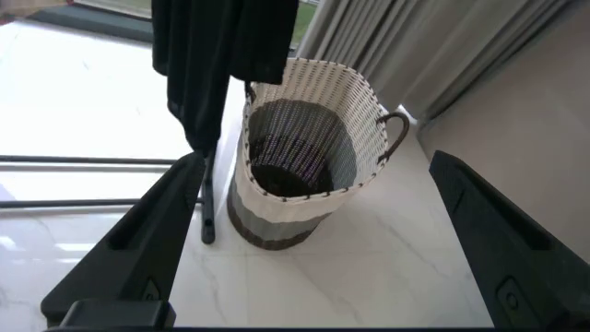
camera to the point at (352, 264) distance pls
3.8 ft
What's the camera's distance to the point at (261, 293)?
3.2 ft
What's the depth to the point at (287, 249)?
3.7 ft
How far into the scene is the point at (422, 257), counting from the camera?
4.3 ft
